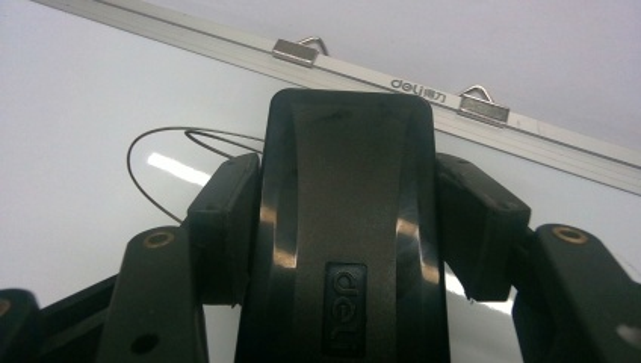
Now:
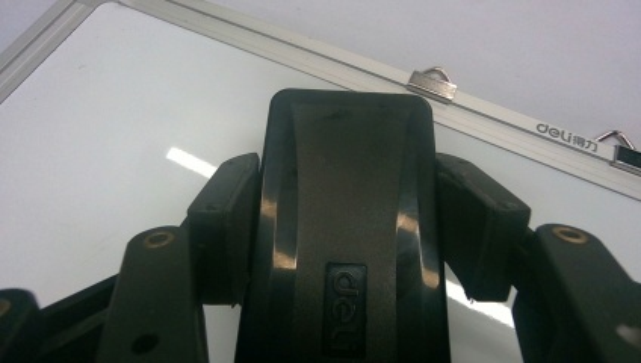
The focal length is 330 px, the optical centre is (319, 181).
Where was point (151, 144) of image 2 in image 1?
[29, 122]
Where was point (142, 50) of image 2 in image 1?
[26, 35]
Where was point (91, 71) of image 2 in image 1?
out of view
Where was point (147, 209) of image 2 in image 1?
[20, 181]
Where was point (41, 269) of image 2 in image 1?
out of view
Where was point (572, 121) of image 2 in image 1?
[439, 79]
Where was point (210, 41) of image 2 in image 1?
[94, 24]
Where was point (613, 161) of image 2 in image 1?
[459, 109]
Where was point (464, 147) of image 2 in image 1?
hidden
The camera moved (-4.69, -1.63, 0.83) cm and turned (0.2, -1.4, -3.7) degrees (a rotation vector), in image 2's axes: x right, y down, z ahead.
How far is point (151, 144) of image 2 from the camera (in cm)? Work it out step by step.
In image 1: (29, 122)
Lens distortion: small
Without the rotation = (29, 122) rotated by (-0.2, 1.4, 3.7) degrees = (47, 106)
Parallax in x = 47 - 151 = -104 px
Pixels from centre = 47 - 319 = -272 px
Depth = (focal length * move right - pixels from centre * move ahead) / parallax = (330 * (-4.69) - (-272) * 0.83) / (-104) = (-1547.7 - (-225.76)) / (-104) = -1321.94 / (-104) = 12.7 cm
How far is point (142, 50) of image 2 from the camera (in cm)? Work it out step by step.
In image 1: (26, 35)
Lens distortion: small
Without the rotation = (26, 35) rotated by (-0.2, 1.4, 3.7) degrees = (50, 21)
Parallax in x = 50 - 142 = -92 px
Pixels from centre = 50 - 319 = -269 px
Depth = (focal length * move right - pixels from centre * move ahead) / parallax = (330 * (-4.69) - (-269) * 0.83) / (-92) = (-1547.7 - (-223.27)) / (-92) = -1324.43 / (-92) = 14.4 cm
